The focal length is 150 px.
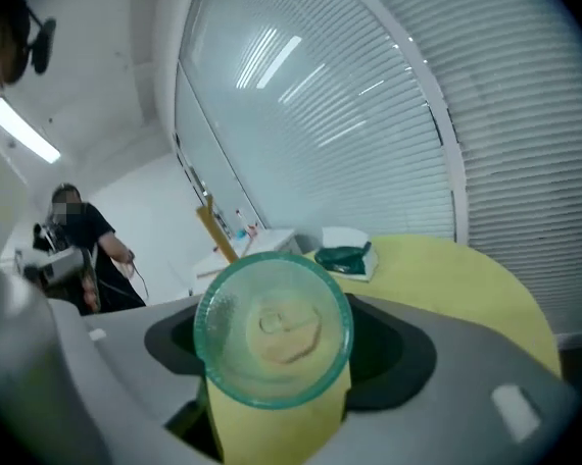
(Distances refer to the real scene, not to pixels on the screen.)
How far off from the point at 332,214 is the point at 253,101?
2.050ft

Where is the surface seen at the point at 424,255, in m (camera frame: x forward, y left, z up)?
(0.328, -0.344, -0.066)

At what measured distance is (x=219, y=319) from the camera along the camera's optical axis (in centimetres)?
7.4

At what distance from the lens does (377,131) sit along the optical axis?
33.9cm

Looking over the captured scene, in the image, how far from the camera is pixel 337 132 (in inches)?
16.50

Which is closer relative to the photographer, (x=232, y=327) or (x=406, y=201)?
(x=232, y=327)

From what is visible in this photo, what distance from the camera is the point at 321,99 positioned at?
0.378 meters

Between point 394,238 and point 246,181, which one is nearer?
point 394,238

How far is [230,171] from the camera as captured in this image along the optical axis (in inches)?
40.46

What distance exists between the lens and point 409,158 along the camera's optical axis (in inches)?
12.78

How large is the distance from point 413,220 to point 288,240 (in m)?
0.548

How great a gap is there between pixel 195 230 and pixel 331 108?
115.37 inches

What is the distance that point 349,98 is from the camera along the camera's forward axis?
0.326m

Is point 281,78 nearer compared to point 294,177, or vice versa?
point 281,78

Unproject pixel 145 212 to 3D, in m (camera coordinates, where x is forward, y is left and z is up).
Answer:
(2.071, 2.543, 0.298)

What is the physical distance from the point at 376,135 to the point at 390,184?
15.1 cm

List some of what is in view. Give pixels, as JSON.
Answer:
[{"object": "empty glass cup", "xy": [273, 327]}]

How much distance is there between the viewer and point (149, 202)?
209.9 cm
